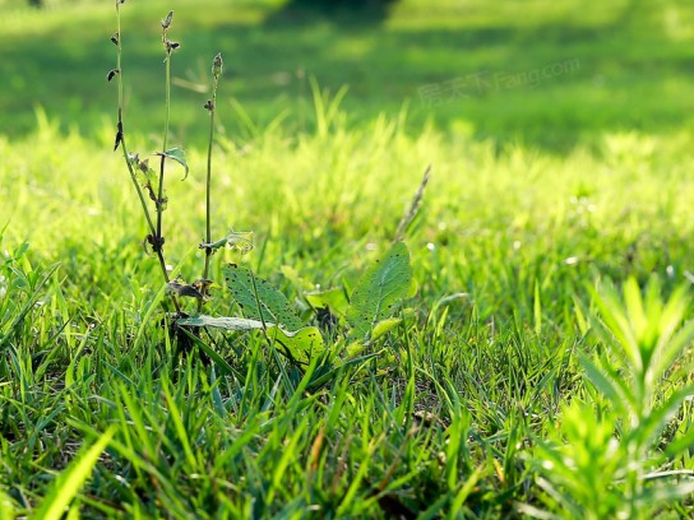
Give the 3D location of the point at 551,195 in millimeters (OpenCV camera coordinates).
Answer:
(696, -221, 4246)

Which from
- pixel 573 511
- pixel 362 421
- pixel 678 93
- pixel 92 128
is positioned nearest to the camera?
pixel 573 511

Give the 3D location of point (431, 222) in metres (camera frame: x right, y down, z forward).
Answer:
(0.26, -0.12, 3.79)

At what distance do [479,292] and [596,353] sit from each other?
1.71 ft

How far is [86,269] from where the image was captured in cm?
290

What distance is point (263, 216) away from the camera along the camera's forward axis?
3.73 metres

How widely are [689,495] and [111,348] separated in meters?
1.12

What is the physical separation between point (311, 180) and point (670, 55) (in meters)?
8.69

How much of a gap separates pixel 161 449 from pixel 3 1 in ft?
171

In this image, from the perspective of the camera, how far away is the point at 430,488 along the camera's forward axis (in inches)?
80.1

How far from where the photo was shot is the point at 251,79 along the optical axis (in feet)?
32.4

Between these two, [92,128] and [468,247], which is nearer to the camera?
[468,247]

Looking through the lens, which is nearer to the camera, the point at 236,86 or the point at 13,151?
the point at 13,151

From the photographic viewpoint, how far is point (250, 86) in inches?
370

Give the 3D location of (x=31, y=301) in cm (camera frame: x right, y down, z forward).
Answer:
(-66, 9, 253)

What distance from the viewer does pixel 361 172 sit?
4040mm

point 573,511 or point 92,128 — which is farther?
point 92,128

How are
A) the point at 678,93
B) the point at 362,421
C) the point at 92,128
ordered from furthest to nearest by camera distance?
the point at 678,93, the point at 92,128, the point at 362,421

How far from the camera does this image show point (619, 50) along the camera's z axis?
12576mm

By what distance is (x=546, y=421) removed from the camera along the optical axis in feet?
7.22

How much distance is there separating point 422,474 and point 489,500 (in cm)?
11

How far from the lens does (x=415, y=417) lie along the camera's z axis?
227cm

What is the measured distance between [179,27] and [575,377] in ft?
43.8
